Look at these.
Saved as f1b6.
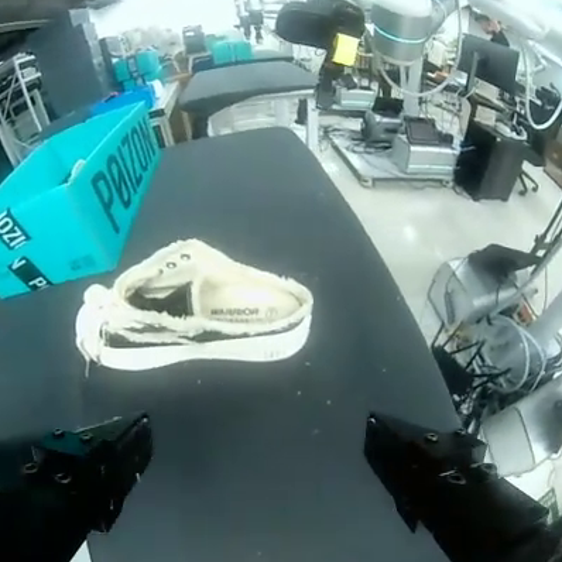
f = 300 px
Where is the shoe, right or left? left
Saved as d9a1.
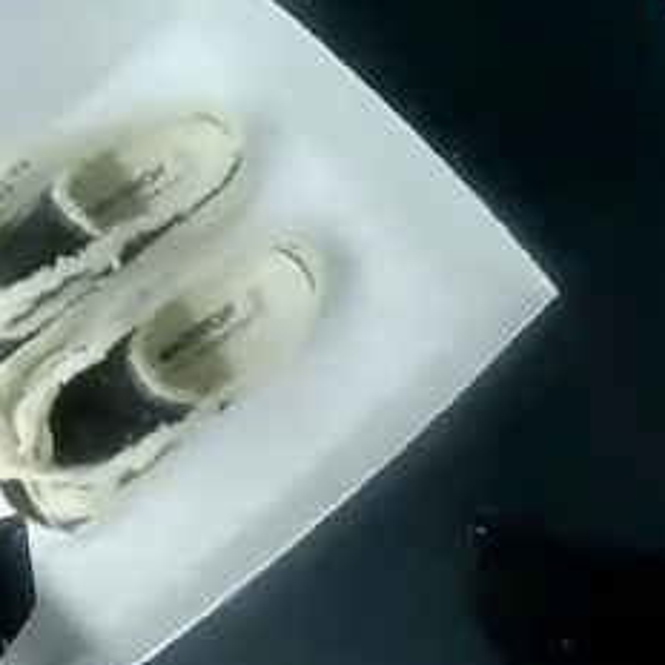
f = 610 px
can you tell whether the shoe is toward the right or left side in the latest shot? left
